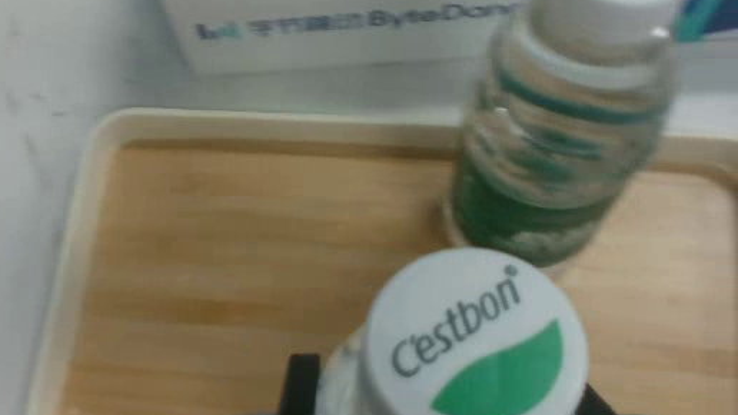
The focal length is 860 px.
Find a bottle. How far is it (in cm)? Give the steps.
Position in the image: (564, 116)
Edges: (491, 48), (665, 114)
Apparent size = √((665 - 491)² + (114 - 48)²) = 186 px
True size ≈ 5.1 cm
Distance from the camera = focal length × true size / apparent size = 860 × 5.1 / 186 = 23.6 cm
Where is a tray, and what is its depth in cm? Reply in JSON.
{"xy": [233, 241], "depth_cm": 38.9}
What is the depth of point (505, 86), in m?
0.25
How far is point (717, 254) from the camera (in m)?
0.36
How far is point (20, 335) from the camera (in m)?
0.39
